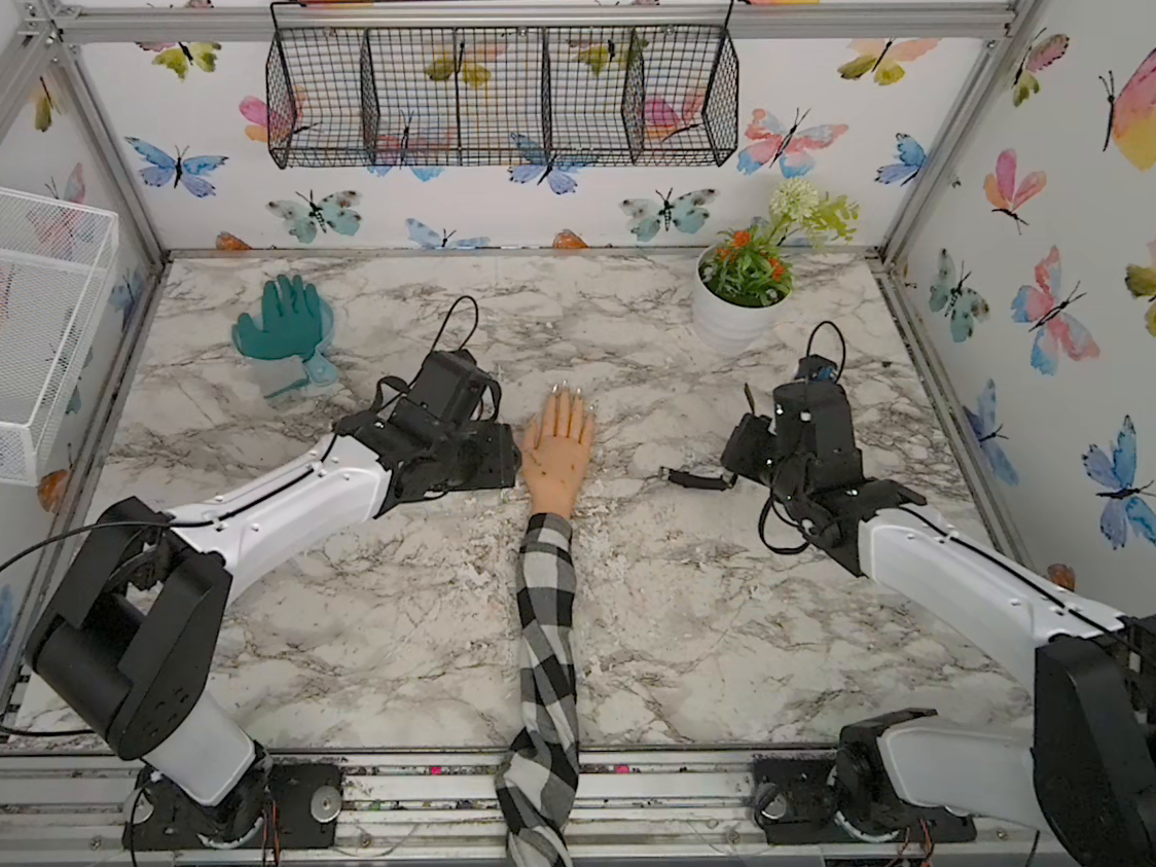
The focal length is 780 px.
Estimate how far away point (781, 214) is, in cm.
104.5
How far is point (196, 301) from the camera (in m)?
1.176
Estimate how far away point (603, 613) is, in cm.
87.9
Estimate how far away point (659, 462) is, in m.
0.997
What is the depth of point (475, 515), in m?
0.953
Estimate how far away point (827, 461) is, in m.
0.687
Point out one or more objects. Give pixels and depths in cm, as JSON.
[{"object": "black white plaid sleeve", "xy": [547, 745], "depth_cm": 74.5}, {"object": "green rubber glove", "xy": [298, 320], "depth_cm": 114.1}, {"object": "potted plant white pot", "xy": [745, 276], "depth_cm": 99.8}]
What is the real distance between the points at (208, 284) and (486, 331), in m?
0.443
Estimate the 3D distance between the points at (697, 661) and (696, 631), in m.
0.032
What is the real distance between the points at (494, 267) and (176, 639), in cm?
85.0
